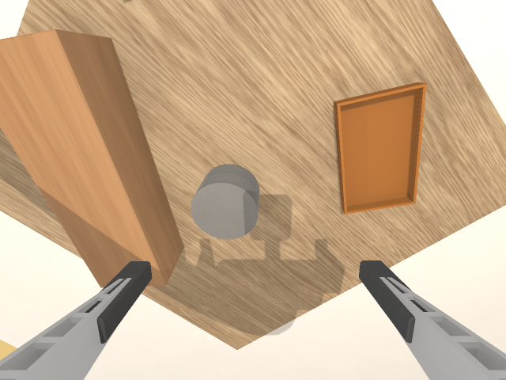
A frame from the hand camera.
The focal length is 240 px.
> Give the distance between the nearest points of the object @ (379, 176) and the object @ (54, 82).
15.0 centimeters.
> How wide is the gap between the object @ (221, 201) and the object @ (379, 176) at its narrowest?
6.9 centimeters.
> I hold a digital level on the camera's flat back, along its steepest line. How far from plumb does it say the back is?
62 deg.
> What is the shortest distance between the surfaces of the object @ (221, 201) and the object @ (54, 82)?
3.5 centimeters.
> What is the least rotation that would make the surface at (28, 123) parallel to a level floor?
0 deg.
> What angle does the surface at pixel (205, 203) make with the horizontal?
0 deg.
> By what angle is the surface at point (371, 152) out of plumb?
90 deg.
